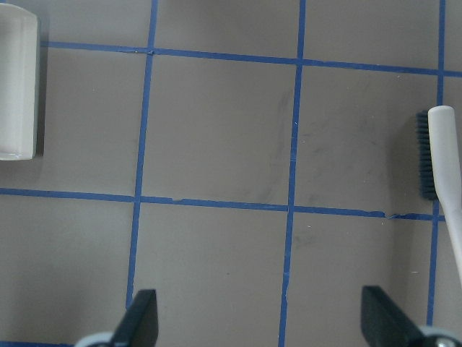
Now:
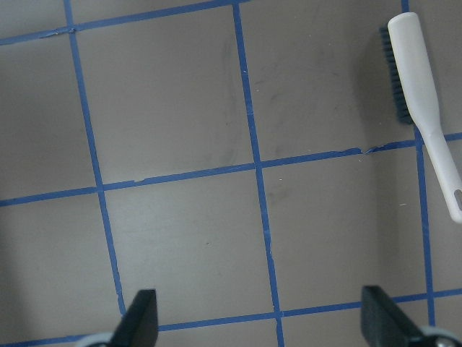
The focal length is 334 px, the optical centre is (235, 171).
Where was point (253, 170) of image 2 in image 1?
[285, 212]
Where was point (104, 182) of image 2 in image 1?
[143, 194]
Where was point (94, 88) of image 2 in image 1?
[158, 107]
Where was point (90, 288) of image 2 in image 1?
[100, 296]
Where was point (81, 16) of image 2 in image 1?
[162, 42]
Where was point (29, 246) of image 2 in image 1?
[50, 241]
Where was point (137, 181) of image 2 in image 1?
[175, 199]
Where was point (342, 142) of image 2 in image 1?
[369, 204]
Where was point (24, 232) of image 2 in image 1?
[49, 226]
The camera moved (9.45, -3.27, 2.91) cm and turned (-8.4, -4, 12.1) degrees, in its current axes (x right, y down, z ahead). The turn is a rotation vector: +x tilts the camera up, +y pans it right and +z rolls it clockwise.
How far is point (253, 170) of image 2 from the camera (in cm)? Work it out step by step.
In image 1: (285, 212)
Lens distortion: small
With the camera's turn undone = (285, 212) rotated by (8.4, 4, -12.1) degrees = (311, 149)
Disparity in x = 311 - 253 = 58 px
Pixels from centre = 311 - 235 = 76 px
Depth = (focal length * move right - pixels from centre * move ahead) / disparity = (334 * 9.45 - 76 * 2.91) / 58 = (3156.3 - 221.16) / 58 = 2935.14 / 58 = 50.6 cm
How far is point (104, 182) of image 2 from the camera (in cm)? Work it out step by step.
In image 1: (143, 194)
Lens distortion: small
With the camera's turn undone = (143, 194) rotated by (8.4, 4, -12.1) degrees = (169, 161)
Disparity in x = 169 - 104 = 65 px
Pixels from centre = 169 - 235 = -66 px
Depth = (focal length * move right - pixels from centre * move ahead) / disparity = (334 * 9.45 - (-66) * 2.91) / 65 = (3156.3 - (-192.06)) / 65 = 3348.36 / 65 = 51.5 cm
